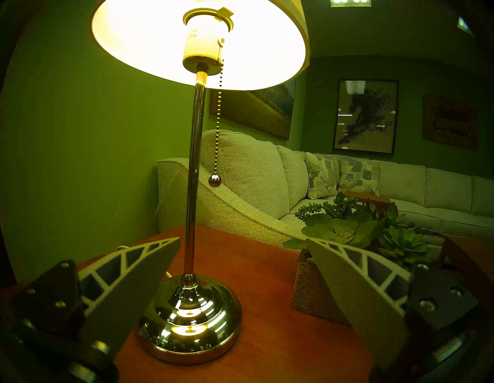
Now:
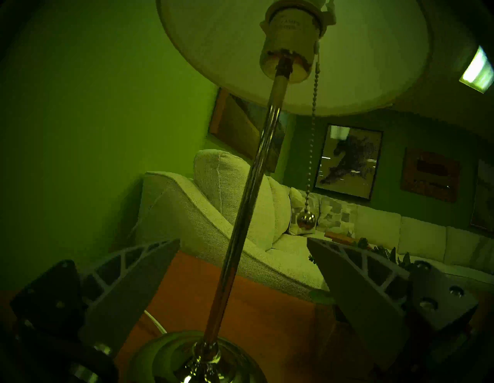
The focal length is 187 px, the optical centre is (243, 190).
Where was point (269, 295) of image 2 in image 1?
[267, 249]
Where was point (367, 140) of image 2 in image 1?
[383, 91]
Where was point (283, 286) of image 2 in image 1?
[282, 242]
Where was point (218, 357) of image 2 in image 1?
[196, 284]
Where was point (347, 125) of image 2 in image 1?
[360, 79]
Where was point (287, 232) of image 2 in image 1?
[307, 196]
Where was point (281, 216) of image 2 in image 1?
[297, 182]
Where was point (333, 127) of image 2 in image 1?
[347, 82]
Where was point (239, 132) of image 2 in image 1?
[241, 106]
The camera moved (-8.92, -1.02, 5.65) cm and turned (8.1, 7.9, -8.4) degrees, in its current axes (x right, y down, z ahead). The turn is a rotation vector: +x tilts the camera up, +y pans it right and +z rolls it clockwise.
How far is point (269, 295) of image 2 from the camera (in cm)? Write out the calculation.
Same point in image 1: (267, 249)
Lens distortion: small
With the camera's turn undone = (267, 249) rotated by (-8.1, -7.9, 8.4) degrees = (230, 280)
Disparity in x = 230 - 269 = -39 px
Pixels from centre = 230 - 243 = -13 px
Depth = (focal length * move right - pixels from centre * move ahead) / disparity = (187 * (-8.92) - (-13) * 5.65) / (-39) = (-1668.04 - (-73.45)) / (-39) = -1594.59 / (-39) = 40.9 cm
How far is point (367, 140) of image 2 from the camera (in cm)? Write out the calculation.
Same point in image 1: (383, 91)
Lens distortion: too large to triangulate
Depth by eye ≈ 252.7 cm
